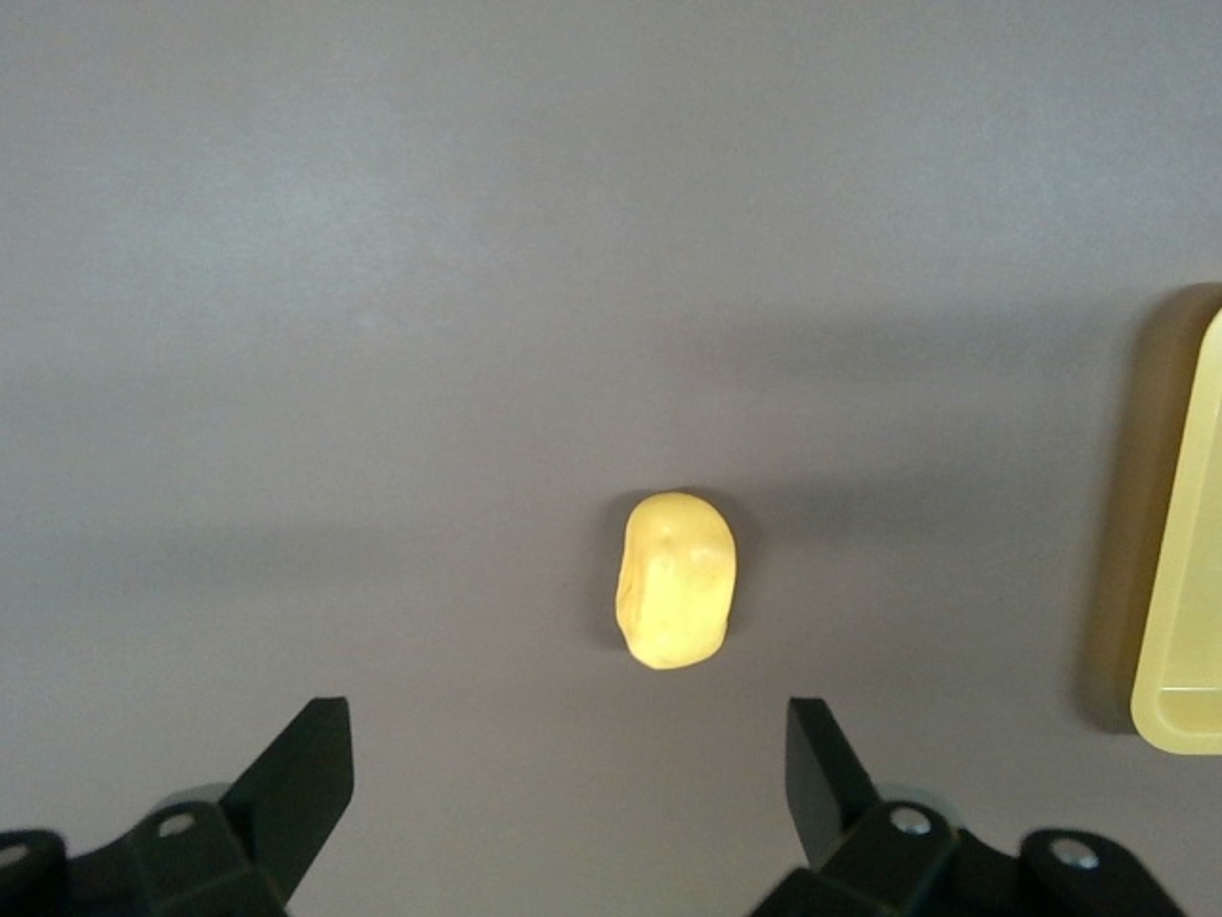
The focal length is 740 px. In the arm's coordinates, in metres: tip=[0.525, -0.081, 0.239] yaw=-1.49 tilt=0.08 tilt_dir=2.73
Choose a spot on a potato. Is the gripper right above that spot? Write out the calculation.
Potato: at (674, 579)
Going straight down, the gripper lands at: (613, 513)
Offset right in the image ≈ 0.031 m
Offset up in the image ≈ -0.022 m
Image right, in the arm's axes = (cos(yaw), sin(yaw)) = (cos(-1.49), sin(-1.49)) = (0.081, -0.997)
Image up, in the arm's axes = (-sin(yaw), cos(yaw)) = (0.997, 0.081)
Move = offset right × image right + offset up × image up = 0.031 × (0.081, -0.997) + (-0.022) × (0.997, 0.081) = (-0.019, -0.033) m
Goal = tip + move = (0.525, -0.081) + (-0.019, -0.033) = (0.506, -0.114) m
Distance to move = √((-0.019)² + (-0.033)²) = 0.038 m
Lined up (within 0.02 m)? 0.038 ≥ 0.02, so no
